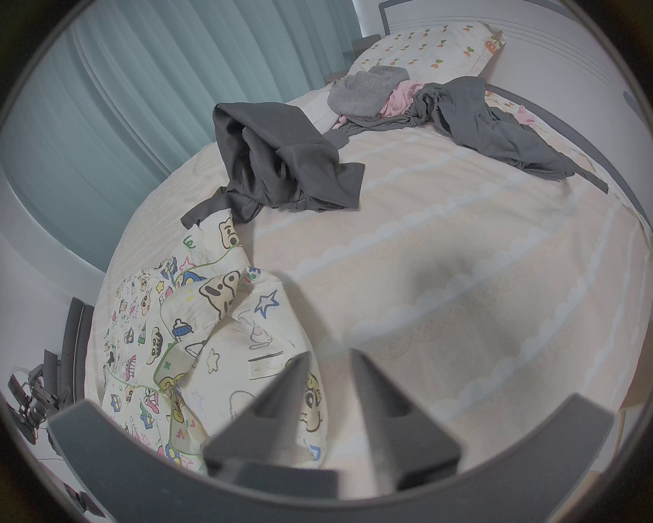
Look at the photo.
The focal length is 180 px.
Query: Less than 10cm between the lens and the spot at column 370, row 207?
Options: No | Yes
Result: No
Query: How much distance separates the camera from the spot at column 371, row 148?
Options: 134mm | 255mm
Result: 255mm
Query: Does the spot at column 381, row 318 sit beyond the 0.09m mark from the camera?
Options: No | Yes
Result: Yes
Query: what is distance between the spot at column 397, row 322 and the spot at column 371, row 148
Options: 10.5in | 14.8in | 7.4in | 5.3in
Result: 10.5in
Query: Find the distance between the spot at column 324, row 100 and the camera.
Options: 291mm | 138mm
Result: 291mm
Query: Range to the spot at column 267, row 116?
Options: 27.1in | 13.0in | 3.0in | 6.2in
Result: 6.2in
